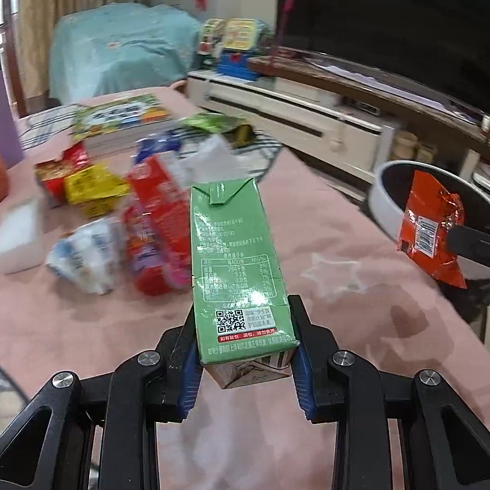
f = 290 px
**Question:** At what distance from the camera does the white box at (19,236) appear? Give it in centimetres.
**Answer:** 21.3 centimetres, roughly.

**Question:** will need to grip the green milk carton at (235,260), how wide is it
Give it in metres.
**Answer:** Probably around 0.032 metres.

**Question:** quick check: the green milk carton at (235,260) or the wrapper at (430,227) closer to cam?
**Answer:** The green milk carton, by the look of it.

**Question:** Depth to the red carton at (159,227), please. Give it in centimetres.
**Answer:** Approximately 21.1 centimetres.

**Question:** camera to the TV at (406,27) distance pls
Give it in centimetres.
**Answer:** Maybe 84.9 centimetres.

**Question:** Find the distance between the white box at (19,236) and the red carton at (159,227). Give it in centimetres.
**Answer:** Estimated: 14.5 centimetres.

